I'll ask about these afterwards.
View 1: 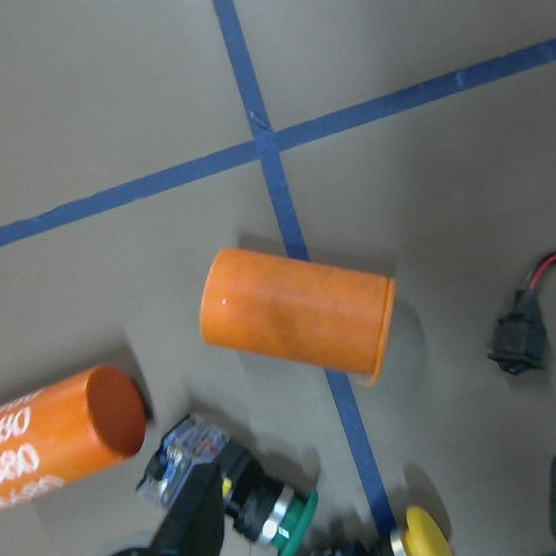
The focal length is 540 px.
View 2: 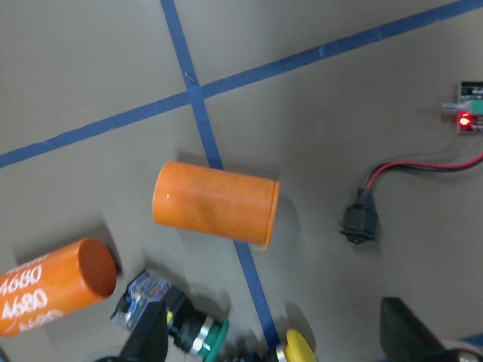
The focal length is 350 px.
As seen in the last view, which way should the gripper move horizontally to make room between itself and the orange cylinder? right
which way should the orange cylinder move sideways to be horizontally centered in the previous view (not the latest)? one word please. right
